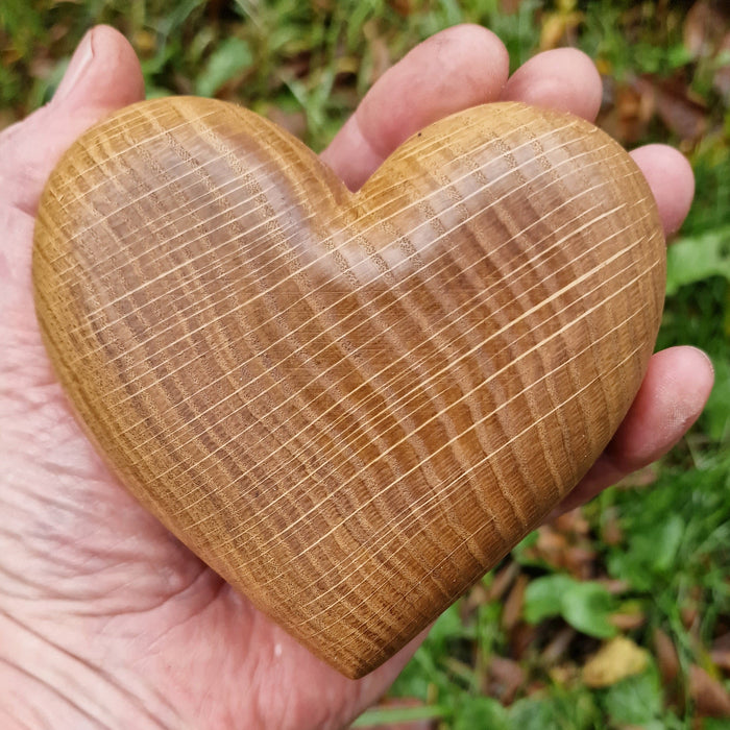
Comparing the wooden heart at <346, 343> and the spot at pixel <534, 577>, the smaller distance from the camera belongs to the wooden heart at <346, 343>.
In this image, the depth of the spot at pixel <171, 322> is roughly 241 millimetres.
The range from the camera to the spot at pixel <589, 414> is 252 millimetres.
